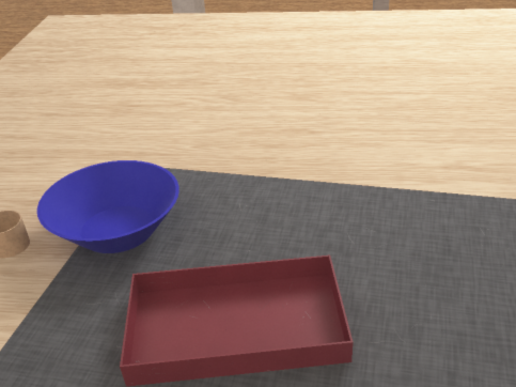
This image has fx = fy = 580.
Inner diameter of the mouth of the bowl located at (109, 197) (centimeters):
13.8
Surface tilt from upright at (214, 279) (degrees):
1
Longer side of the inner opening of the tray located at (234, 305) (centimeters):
18.2
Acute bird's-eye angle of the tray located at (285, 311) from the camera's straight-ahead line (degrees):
88
